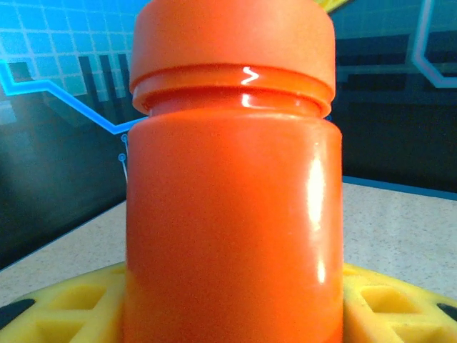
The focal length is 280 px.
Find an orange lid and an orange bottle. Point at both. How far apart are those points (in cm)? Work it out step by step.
Orange lid: at (288, 35), depth ≈ 5.1 cm
Orange bottle: at (235, 217), depth ≈ 4.9 cm
Gap across the image ≈ 3.4 cm
Depth gap = 5.1 − 4.9 = 0.2 cm
Straight-line distance = √(gap across the image² + depth gap²) = √(3.4² + 0.2²) = 3.4 cm
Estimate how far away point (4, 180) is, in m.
0.431
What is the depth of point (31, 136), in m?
0.453
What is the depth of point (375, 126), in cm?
59.1
